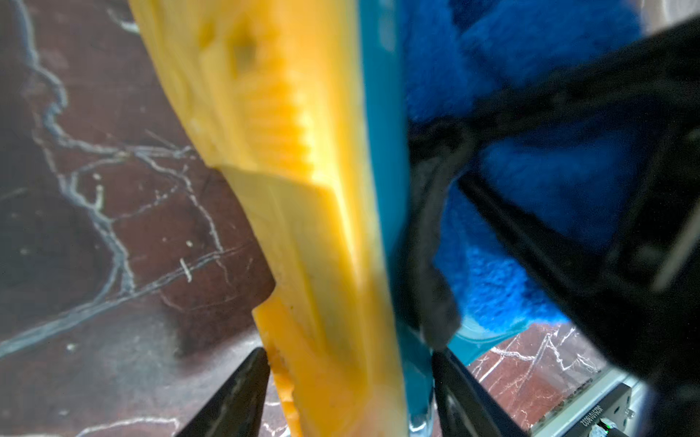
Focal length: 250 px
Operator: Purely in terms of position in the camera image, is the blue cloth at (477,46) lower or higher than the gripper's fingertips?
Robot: Higher.
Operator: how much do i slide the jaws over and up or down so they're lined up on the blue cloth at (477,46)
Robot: Right by 0.034 m, then up by 0.097 m.
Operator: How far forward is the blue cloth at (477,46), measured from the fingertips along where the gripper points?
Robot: Approx. 0.014 m.
